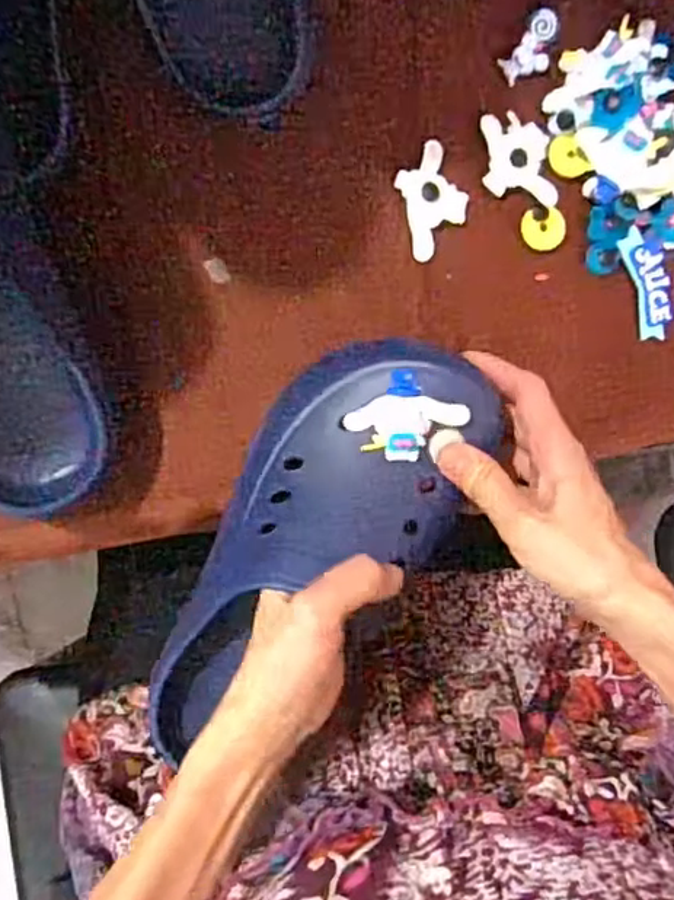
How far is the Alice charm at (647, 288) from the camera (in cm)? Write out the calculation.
Edges: (635, 224), (663, 341)
Real size ≈ 6.9 cm
Size in the image = √((663 - 635)² + (341 - 224)²) = 120 px
Focal length ≈ 820 px
Distance from the camera = focal length × real size / size in the image = 820 × 6.9 / 120 = 47.1 cm
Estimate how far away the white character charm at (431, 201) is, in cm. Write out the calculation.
Edges: (436, 139), (419, 263)
Real size ≈ 6.9 cm
Size in the image = √((436 - 419)² + (263 - 139)²) = 125 px
Distance from the camera = focal length × real size / size in the image = 820 × 6.9 / 125 = 45.3 cm
